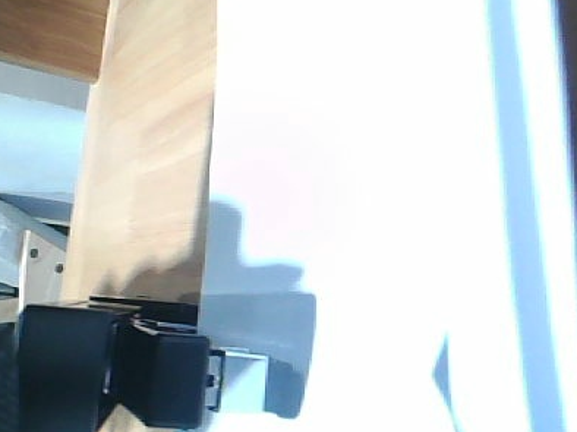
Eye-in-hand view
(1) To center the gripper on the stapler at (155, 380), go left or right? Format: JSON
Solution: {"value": "left"}
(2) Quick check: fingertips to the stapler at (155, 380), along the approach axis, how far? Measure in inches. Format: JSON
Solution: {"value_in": 1.6}
